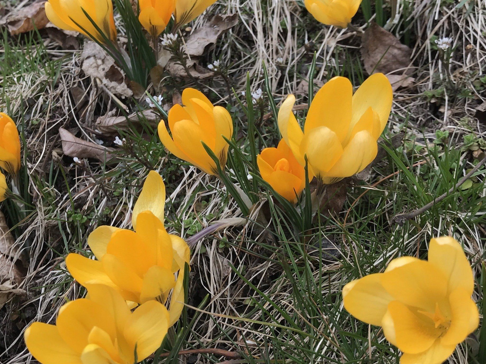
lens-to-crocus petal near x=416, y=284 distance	33 centimetres.
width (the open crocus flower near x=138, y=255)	6 centimetres.
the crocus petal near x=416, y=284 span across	3 centimetres.
